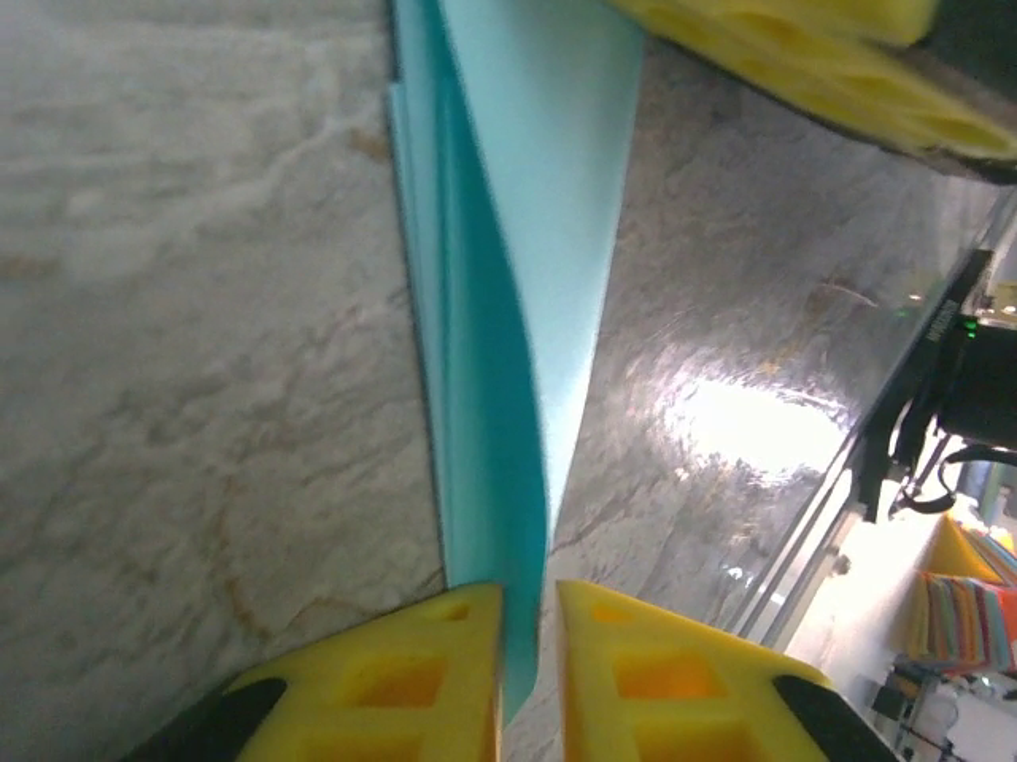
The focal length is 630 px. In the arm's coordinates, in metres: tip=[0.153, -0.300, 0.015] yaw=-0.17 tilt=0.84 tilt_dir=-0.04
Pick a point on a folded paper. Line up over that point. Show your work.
Folded paper: at (509, 318)
Spot straight below the gripper: (525, 616)
Error right in the picture ≈ -0.001 m
Error up in the picture ≈ 0.046 m
Picture right, in the arm's axes = (cos(yaw), sin(yaw)) = (cos(-0.17), sin(-0.17)) = (0.986, -0.169)
Picture up, in the arm's axes = (-sin(yaw), cos(yaw)) = (0.169, 0.986)
Move = error right · picture right + error up · picture up = -0.001 · (0.986, -0.169) + 0.046 · (0.169, 0.986) = (0.007, 0.046) m
Goal = tip + move = (0.153, -0.300) + (0.007, 0.046) = (0.160, -0.254) m
Length of the move = √(0.007² + 0.046²) = 0.047 m
Already lined up (within 0.02 m)? 0.047 ≥ 0.02, so no
